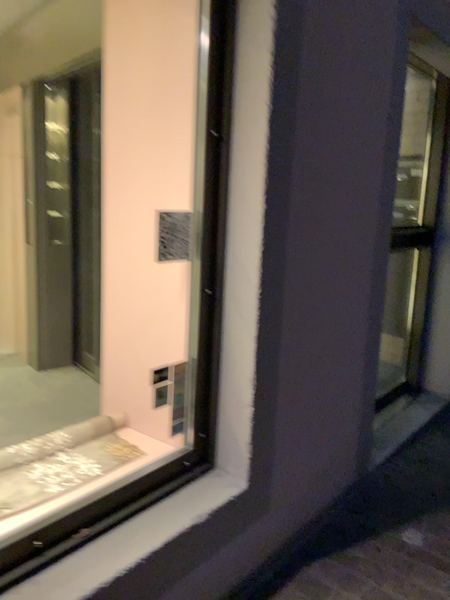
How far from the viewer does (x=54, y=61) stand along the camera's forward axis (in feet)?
13.7

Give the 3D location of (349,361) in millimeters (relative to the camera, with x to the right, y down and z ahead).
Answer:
(507, 252, 2208)

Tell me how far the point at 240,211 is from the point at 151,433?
859 millimetres

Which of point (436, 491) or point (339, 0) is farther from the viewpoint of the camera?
point (436, 491)

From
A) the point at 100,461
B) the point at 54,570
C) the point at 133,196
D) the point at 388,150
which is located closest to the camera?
the point at 54,570

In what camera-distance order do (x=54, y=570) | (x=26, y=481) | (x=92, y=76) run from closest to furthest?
1. (x=54, y=570)
2. (x=26, y=481)
3. (x=92, y=76)

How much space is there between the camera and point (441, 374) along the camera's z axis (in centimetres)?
363

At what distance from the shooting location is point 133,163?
1.82 m

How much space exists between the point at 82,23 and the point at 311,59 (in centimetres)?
319

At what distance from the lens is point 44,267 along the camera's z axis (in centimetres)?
420

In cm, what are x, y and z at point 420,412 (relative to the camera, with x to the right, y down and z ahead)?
(121, 70, 337)

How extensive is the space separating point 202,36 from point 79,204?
300cm

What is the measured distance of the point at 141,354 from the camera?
190 cm

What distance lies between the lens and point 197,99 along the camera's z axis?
1649mm

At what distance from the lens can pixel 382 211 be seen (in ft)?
7.44

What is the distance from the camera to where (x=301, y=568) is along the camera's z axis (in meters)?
1.93

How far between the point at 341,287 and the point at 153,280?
725 millimetres

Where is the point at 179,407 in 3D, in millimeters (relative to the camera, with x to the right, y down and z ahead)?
(-158, 371, 1885)

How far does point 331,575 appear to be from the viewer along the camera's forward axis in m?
1.91

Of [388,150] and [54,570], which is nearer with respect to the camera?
[54,570]

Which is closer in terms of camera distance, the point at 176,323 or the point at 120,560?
the point at 120,560

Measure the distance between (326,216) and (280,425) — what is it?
2.41 feet

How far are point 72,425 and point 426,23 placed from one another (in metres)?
2.24
